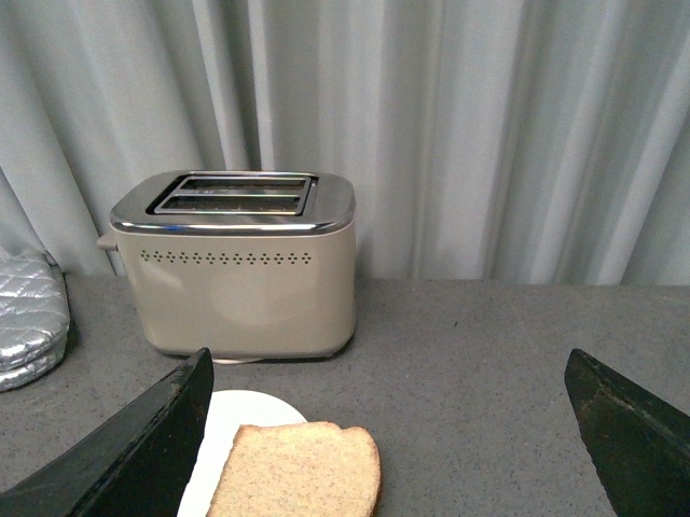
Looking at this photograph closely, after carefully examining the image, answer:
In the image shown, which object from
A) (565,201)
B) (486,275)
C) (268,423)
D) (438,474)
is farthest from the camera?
(486,275)

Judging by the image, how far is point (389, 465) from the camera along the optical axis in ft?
1.27

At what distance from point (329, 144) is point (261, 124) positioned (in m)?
0.10

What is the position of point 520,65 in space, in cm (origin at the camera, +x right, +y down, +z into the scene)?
(21.0, -23.9, 51.2)

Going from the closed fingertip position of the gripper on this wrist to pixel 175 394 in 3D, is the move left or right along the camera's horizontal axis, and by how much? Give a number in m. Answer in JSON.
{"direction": "left", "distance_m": 0.040}

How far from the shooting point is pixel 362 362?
0.50m

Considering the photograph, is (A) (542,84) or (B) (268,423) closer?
(B) (268,423)

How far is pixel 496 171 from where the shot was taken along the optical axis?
571mm

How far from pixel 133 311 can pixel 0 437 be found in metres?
0.21

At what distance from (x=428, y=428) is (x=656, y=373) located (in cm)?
28.4

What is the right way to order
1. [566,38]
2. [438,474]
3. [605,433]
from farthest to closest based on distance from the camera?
[566,38], [438,474], [605,433]

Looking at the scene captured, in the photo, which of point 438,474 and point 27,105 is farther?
point 27,105

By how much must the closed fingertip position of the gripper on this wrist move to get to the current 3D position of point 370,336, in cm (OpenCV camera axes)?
(2.3, 6.9, 44.1)

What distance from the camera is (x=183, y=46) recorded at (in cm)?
53.2

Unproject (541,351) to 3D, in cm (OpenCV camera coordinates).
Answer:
(23.7, 10.6, 51.6)

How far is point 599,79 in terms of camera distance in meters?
0.51

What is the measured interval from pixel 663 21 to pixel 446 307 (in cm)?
42.4

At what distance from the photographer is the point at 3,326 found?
0.49 meters

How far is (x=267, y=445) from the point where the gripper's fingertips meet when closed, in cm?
32.2

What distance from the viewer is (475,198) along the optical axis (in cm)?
60.0

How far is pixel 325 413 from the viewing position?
0.44 meters

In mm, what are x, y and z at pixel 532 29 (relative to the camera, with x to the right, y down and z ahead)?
(221, -278, 503)

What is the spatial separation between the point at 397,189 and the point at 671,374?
40.0 centimetres

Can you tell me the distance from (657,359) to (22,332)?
738mm

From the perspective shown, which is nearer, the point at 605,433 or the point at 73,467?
the point at 73,467

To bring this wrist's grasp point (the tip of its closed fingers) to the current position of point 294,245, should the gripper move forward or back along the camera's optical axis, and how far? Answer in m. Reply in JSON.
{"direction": "forward", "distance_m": 0.310}

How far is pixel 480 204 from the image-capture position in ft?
1.97
